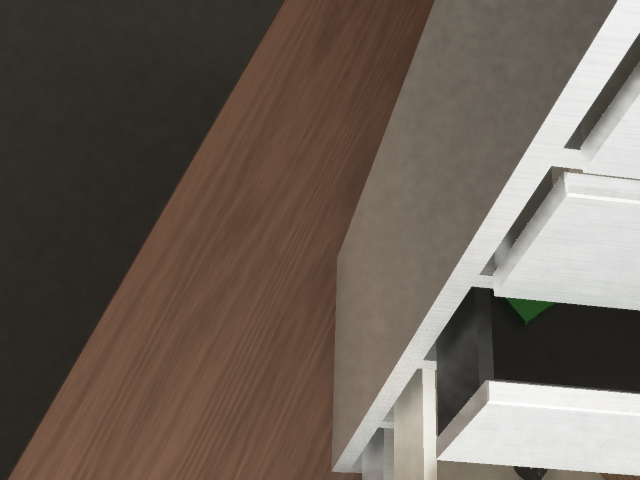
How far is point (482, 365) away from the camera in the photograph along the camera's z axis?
53.8 centimetres

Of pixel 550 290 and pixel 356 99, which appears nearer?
pixel 550 290

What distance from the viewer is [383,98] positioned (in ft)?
3.356

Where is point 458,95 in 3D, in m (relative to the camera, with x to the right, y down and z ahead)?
(0.072, -0.076, 0.546)

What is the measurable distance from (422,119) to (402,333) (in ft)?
0.424

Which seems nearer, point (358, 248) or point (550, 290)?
point (550, 290)

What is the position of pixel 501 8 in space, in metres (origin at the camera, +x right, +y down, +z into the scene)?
(0.084, -0.107, 0.481)

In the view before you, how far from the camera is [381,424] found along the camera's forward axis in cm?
73.4

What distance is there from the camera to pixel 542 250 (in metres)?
0.473

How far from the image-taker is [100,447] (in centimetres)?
82.1

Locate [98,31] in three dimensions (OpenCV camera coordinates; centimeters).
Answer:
(-41.8, -39.4, 197.1)

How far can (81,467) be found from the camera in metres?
0.811

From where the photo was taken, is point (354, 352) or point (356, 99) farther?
point (356, 99)

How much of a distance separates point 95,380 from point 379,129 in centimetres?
36.2

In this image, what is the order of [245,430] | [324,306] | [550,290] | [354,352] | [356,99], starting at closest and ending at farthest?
[550,290] < [354,352] < [245,430] < [324,306] < [356,99]

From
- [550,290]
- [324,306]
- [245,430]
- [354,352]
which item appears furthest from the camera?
[324,306]

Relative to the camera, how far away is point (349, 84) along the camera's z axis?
1024 millimetres

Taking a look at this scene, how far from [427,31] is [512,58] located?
19.3cm

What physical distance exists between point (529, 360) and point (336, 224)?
345 mm

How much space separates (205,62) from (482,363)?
1.522 meters

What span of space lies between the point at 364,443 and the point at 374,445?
2.1 cm

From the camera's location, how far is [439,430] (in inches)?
23.75

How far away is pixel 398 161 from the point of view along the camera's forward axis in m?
0.692
